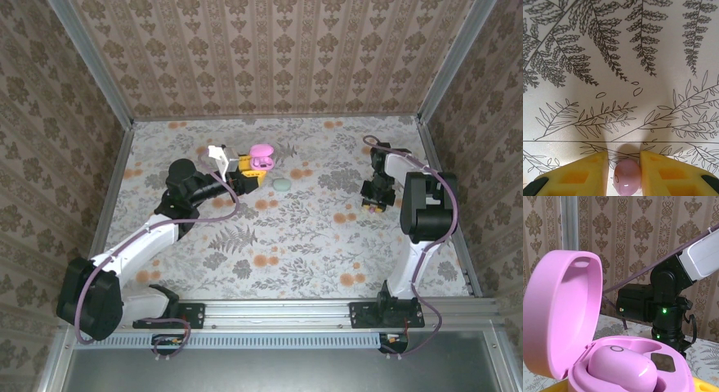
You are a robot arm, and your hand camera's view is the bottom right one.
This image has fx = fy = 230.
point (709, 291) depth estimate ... 27.6 inches
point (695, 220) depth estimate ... 26.0 inches
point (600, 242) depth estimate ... 31.7 inches
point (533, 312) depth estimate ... 2.7 inches
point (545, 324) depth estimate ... 2.7 inches
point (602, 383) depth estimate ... 2.7 inches
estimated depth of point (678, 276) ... 15.2 inches
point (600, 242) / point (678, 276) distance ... 18.6 inches
